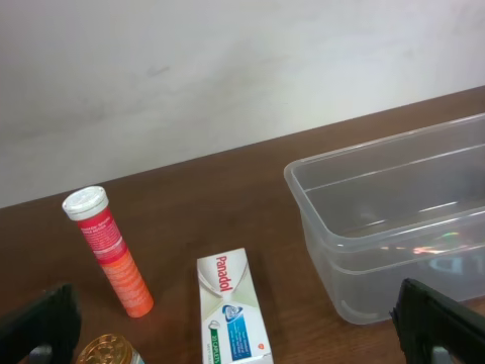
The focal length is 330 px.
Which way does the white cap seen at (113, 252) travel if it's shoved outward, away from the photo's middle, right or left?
left
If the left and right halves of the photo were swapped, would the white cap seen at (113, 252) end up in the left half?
no
